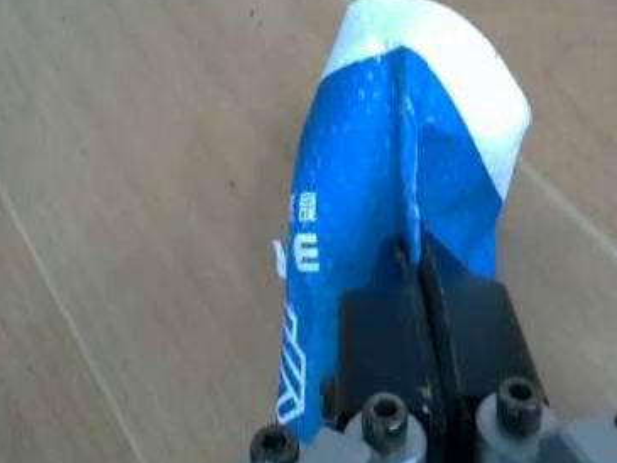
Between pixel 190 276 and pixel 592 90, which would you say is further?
pixel 190 276

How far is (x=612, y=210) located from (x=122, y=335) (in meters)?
0.18

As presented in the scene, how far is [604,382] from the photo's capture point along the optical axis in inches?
5.86

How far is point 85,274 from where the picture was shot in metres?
0.23

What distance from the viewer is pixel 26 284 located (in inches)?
9.44

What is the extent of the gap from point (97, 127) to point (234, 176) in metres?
0.07

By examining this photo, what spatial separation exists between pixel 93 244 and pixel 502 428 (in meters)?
0.19

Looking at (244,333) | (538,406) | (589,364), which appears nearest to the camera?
(538,406)

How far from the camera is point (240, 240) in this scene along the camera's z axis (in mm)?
205

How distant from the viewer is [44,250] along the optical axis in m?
0.24

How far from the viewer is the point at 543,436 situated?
0.09 meters

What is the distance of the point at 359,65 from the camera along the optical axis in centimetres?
13.3

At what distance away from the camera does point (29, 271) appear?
241 millimetres

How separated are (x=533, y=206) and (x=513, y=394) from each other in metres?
0.09

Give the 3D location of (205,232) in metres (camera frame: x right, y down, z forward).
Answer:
(-0.039, 0.000, 0.213)

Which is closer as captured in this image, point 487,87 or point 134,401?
point 487,87

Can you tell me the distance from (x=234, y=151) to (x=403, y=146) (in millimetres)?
104

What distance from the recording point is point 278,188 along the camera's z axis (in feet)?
0.67

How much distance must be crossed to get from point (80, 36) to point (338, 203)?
18.6 centimetres

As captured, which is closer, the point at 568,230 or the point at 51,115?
the point at 568,230

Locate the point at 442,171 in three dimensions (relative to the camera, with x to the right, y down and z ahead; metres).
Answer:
(0.032, -0.011, 0.129)

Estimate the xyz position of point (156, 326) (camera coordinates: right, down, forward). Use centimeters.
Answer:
(-5.7, 2.7, 21.0)

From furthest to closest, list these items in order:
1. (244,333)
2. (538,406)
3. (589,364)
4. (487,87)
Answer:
(244,333) → (589,364) → (487,87) → (538,406)
